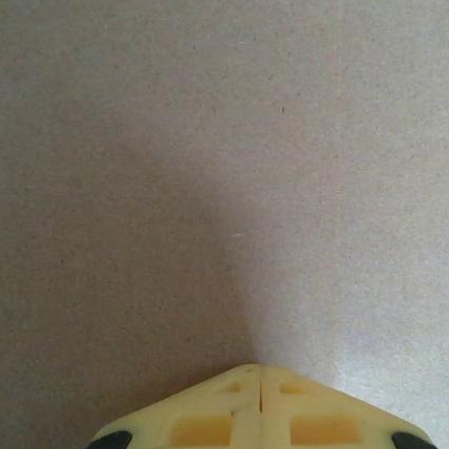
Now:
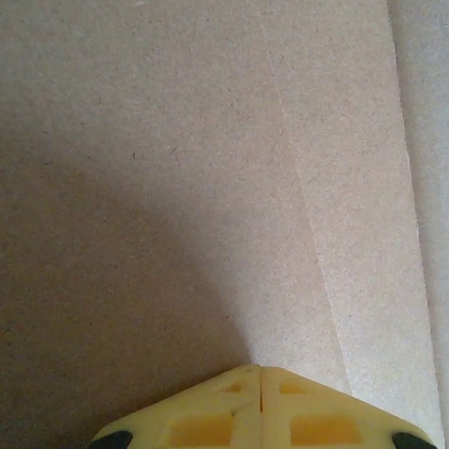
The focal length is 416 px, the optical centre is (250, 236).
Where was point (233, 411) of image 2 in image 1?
on the gripper
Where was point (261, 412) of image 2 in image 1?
on the gripper
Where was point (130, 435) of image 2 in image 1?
on the gripper
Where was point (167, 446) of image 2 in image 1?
on the gripper
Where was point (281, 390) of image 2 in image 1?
on the gripper
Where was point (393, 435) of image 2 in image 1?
on the gripper
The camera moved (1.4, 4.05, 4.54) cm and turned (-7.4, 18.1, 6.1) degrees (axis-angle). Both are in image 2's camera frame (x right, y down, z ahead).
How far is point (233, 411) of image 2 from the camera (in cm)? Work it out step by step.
In image 1: it moves with the camera, so can't triangulate
Depth ≈ 7.1 cm
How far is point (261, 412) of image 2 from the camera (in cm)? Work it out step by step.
In image 1: it moves with the camera, so can't triangulate
Depth ≈ 7.0 cm
